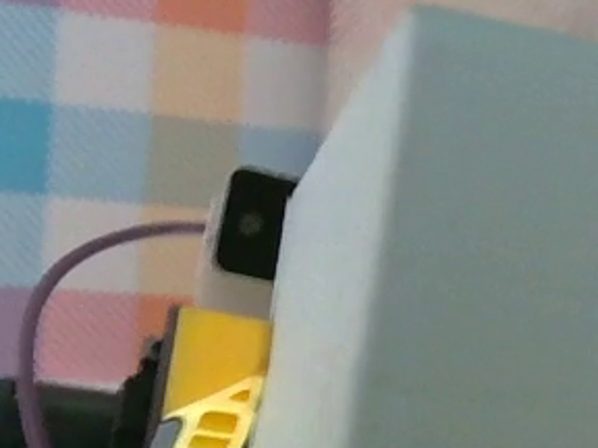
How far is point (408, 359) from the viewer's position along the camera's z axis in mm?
77

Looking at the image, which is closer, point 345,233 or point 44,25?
point 345,233

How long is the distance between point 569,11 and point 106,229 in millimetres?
552

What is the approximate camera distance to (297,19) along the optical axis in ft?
2.77

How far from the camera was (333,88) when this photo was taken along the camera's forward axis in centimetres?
76.1

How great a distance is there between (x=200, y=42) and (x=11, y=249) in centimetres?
26.9

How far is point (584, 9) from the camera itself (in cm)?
32.9

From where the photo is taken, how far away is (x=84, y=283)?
2.586 feet

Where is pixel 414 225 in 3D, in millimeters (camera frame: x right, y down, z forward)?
(11, 0, 79)

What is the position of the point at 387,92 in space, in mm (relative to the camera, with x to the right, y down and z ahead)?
(9, -14, 88)

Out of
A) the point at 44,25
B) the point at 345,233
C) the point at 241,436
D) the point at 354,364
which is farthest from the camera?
the point at 44,25

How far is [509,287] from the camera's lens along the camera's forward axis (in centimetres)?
7.9

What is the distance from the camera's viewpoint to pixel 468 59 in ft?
0.26

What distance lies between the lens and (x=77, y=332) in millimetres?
785

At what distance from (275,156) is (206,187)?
0.08 m

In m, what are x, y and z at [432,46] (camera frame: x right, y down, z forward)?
(0.013, -0.017, 0.081)

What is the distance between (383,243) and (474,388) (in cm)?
1.7

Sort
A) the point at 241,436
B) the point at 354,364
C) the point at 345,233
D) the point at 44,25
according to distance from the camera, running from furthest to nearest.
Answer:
the point at 44,25 > the point at 241,436 > the point at 345,233 > the point at 354,364

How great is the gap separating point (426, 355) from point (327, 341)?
0.072 ft

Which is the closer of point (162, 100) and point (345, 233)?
point (345, 233)

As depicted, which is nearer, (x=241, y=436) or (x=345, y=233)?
(x=345, y=233)

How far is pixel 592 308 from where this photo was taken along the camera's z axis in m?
0.08
